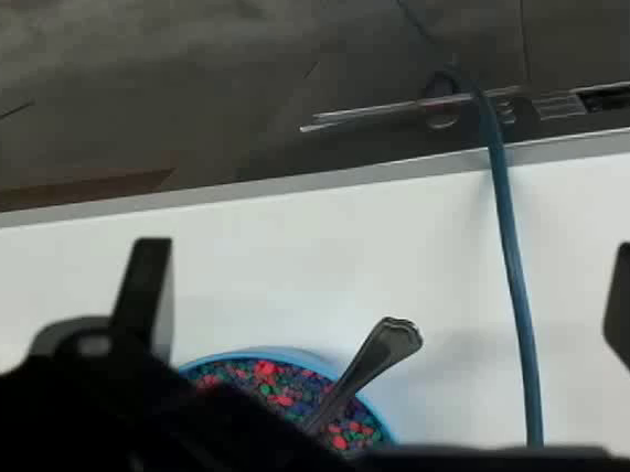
range to point x=83, y=13: 137.0 cm
range to point x=277, y=289: 50.9 cm
point x=143, y=244 z-depth: 15.2 cm
point x=7, y=323 depth (from camera): 53.9 cm
point x=104, y=214 distance from viewpoint: 51.1 cm
